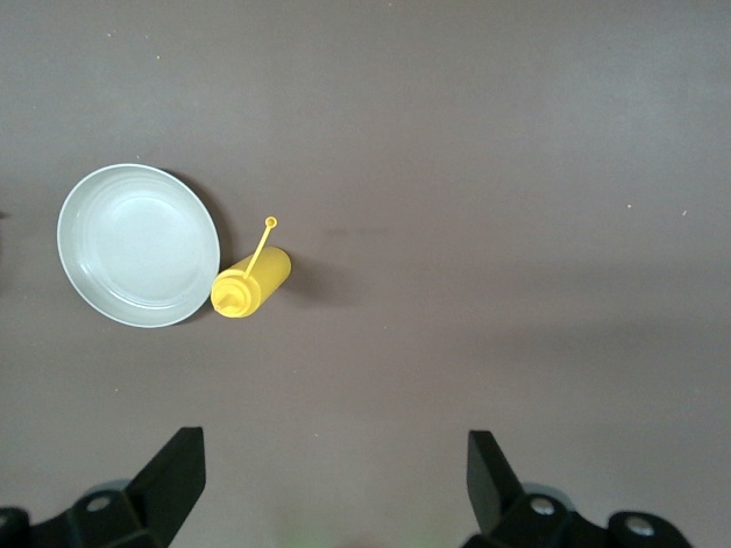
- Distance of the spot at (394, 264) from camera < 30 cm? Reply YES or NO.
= NO
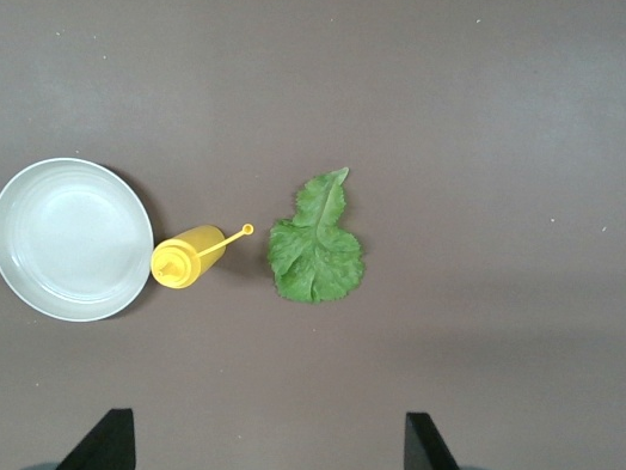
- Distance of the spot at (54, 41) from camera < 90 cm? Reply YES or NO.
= YES
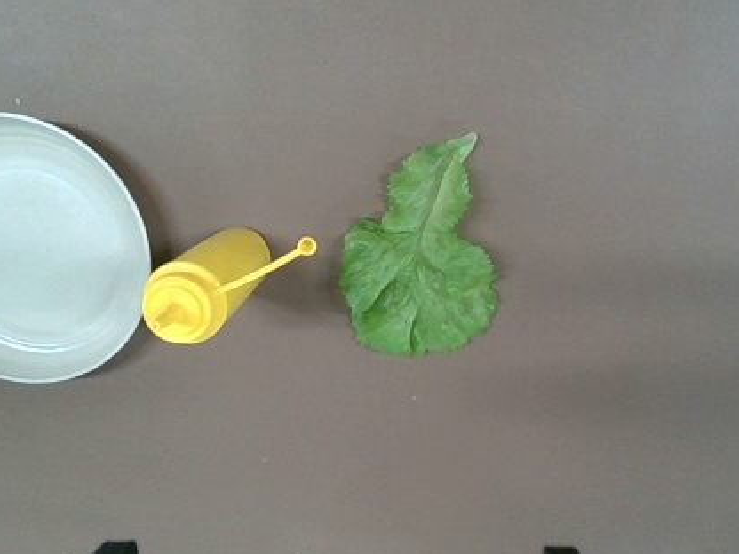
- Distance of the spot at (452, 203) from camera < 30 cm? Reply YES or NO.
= NO
